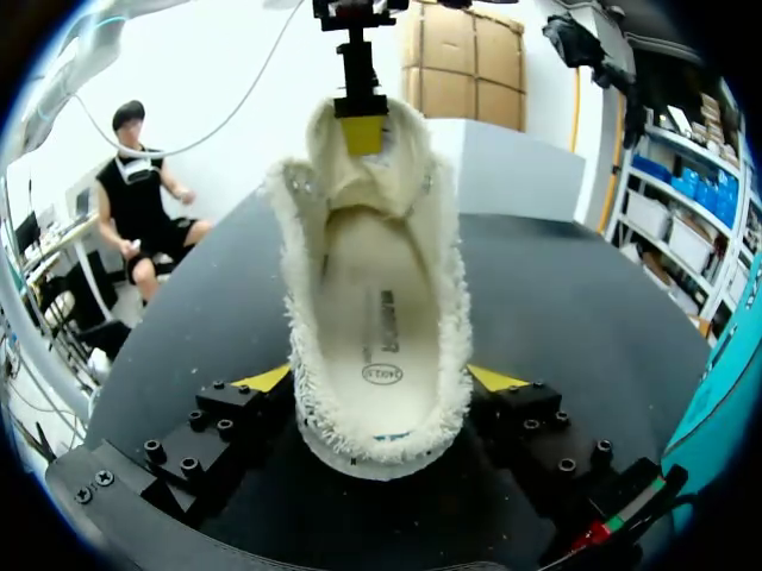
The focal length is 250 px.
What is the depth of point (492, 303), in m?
0.18
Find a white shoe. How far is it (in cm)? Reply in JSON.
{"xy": [376, 300], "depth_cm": 14.3}
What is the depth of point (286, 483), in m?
0.08
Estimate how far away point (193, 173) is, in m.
1.24
